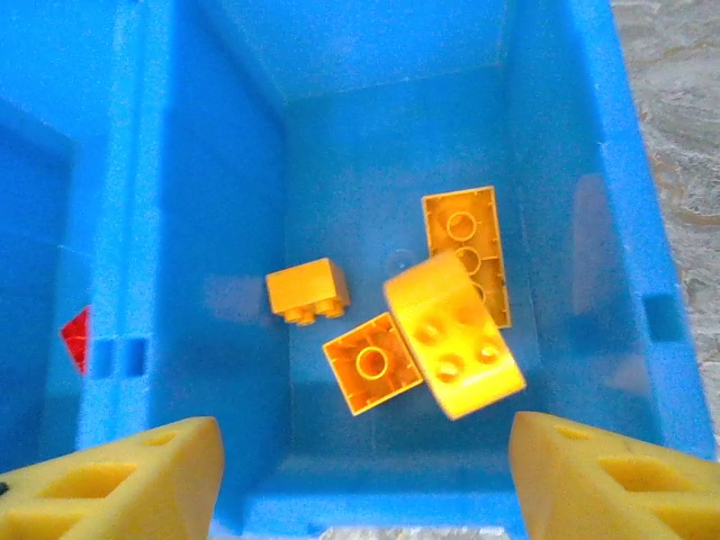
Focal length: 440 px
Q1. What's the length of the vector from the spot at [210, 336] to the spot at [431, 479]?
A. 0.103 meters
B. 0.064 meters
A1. A. 0.103 meters

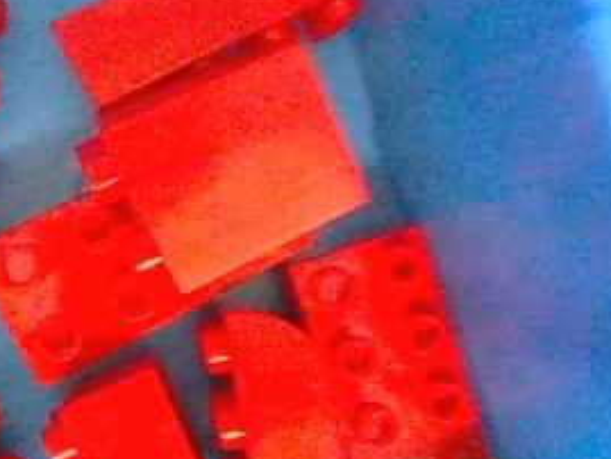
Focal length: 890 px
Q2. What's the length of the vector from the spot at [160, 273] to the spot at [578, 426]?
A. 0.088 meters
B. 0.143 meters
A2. A. 0.088 meters

